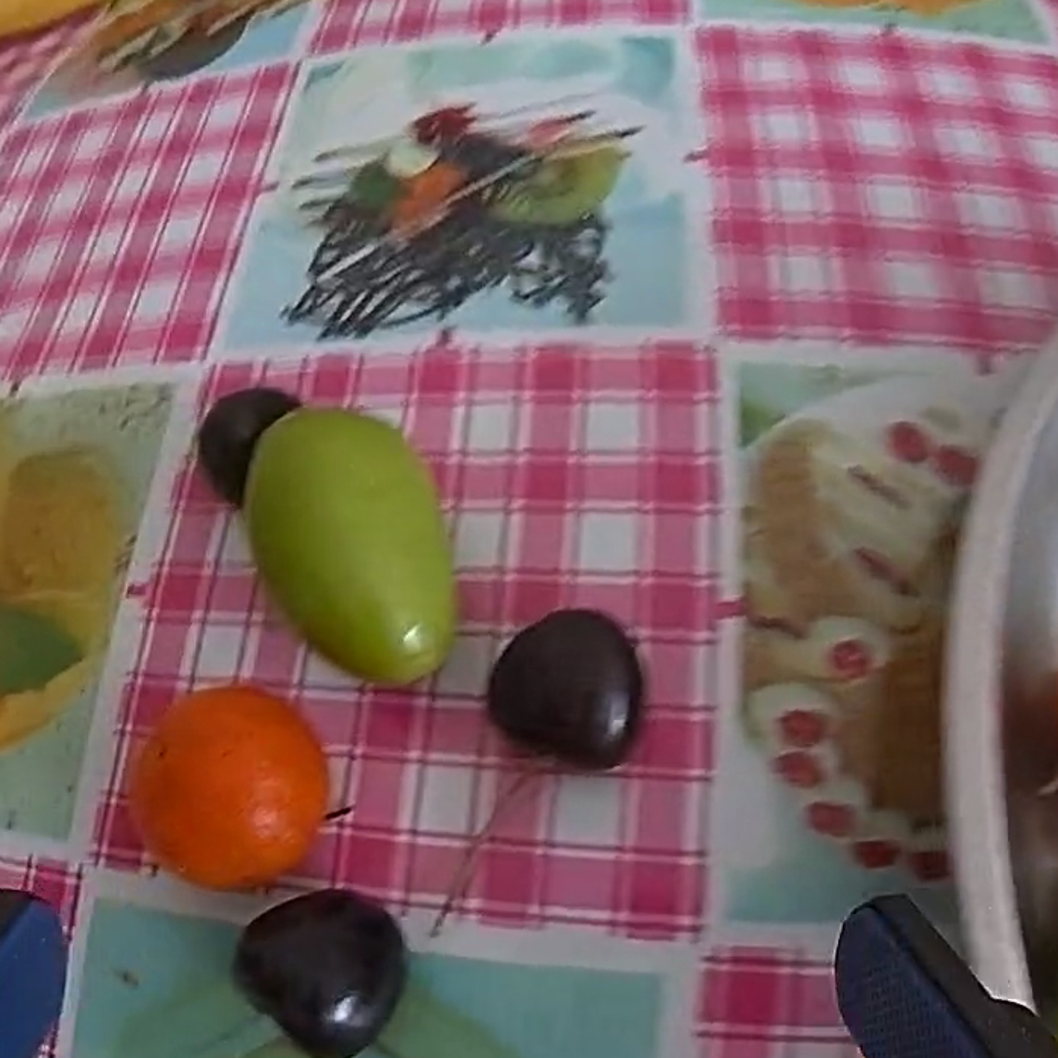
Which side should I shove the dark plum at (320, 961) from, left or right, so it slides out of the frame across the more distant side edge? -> left
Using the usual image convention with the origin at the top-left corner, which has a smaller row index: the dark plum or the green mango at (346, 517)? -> the green mango
